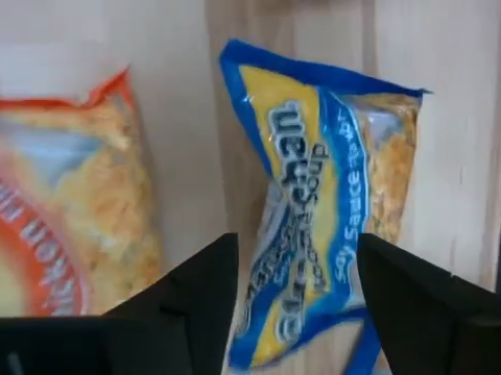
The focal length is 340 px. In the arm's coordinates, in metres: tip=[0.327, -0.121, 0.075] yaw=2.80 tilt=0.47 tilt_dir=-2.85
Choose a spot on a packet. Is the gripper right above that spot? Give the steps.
Packet: pixel (45, 241)
Where the gripper would land: (232, 216)
Gap right in the picture: about -0.078 m
Gap up in the picture: about 0.002 m
Picture right, in the arm's axes = (cos(yaw), sin(yaw)) = (cos(2.80), sin(2.80)) = (-0.942, 0.335)
Picture up, in the arm's axes = (-sin(yaw), cos(yaw)) = (-0.335, -0.942)
Move = gap right * picture right + gap up * picture up = -0.078 * (-0.942, 0.335) + 0.002 * (-0.335, -0.942) = (0.073, -0.028) m
Goal = tip + move = (0.327, -0.121) + (0.073, -0.028) = (0.400, -0.149) m
Length of the move = sqrt(0.073^2 + (-0.028)^2) = 0.078 m
Lined up (within 0.02 m)? 0.078 >= 0.02, so no
